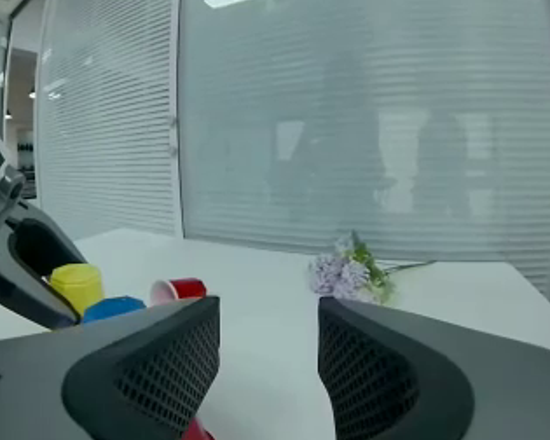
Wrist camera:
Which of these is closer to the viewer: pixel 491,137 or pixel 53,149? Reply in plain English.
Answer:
Pixel 491,137 is closest.
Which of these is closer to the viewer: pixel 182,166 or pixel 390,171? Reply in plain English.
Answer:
Pixel 390,171 is closest.
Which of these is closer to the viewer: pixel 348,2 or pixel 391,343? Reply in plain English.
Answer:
Pixel 391,343 is closest.
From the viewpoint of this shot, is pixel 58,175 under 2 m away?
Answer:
yes
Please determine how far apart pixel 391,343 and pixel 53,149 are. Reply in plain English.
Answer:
About 1.552 m.
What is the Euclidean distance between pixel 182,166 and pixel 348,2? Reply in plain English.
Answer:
~0.659 m
